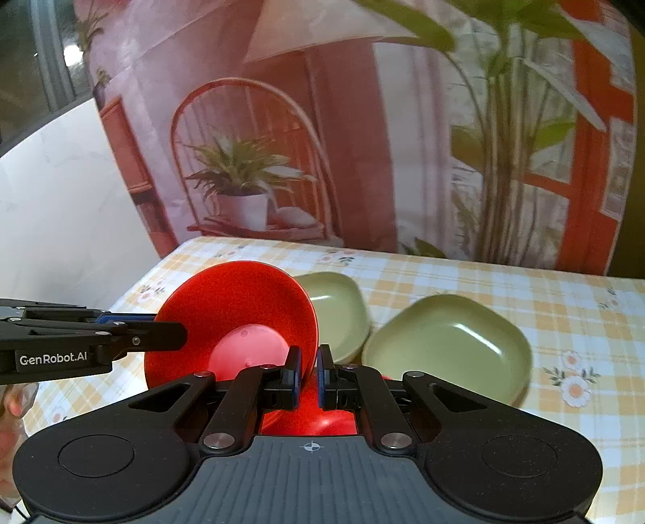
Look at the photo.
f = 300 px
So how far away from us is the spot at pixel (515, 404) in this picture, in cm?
Roughly 21.5 centimetres from the viewpoint.
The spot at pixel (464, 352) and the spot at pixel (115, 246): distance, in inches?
They're about 45.6 inches apart.
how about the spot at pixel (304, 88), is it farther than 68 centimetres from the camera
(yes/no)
No
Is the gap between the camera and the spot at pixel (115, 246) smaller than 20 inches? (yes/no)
No
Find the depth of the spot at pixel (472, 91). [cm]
The depth is 30.0 centimetres.
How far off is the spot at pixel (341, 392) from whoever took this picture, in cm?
About 9.2 centimetres.
